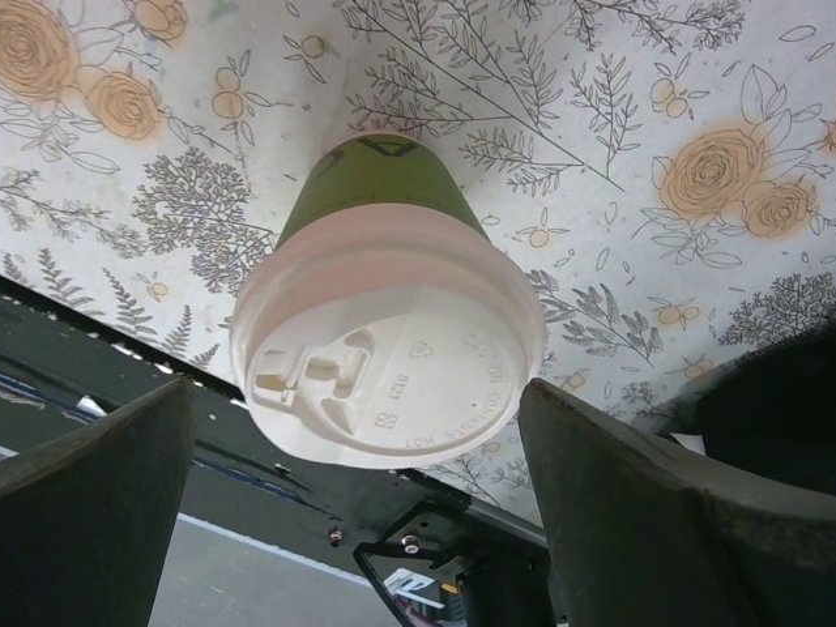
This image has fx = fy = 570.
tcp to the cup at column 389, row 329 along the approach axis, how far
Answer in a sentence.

Along the gripper's pointing direction, the cup at column 389, row 329 lies ahead of the fingertips by 1.1 cm.

